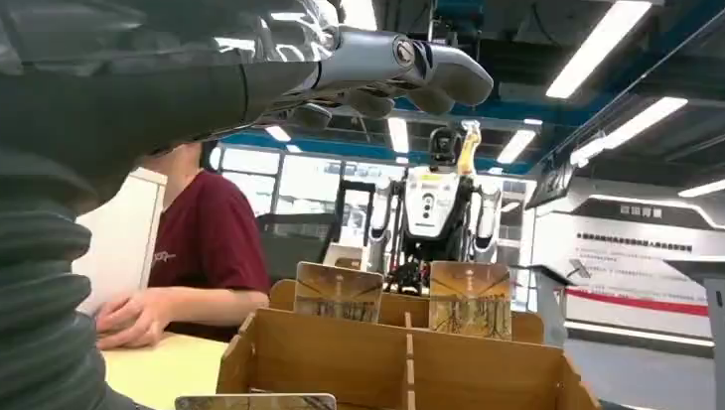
Input: Distance from camera to point [451, 281]: does it exceed 0.1 m? Return a boolean.
Output: True
Input: Distance from camera to point [309, 374]: does it exceed 0.2 m? Return a boolean.
Output: True
Input: Distance from camera to point [291, 376]: does it exceed 0.1 m? Return a boolean.
Output: True
Input: Distance from camera to point [431, 355]: does it exceed 0.2 m? Return a boolean.
Output: True
Input: Distance from camera to point [353, 345]: does it exceed 0.37 m? Return a boolean.
Output: False
Input: Distance from camera to point [366, 296]: does it exceed 0.6 m? Return a boolean.
Output: False
Input: What is the Euclidean distance between point [353, 345] and point [451, 281]? (in meters)
Output: Approx. 0.075 m
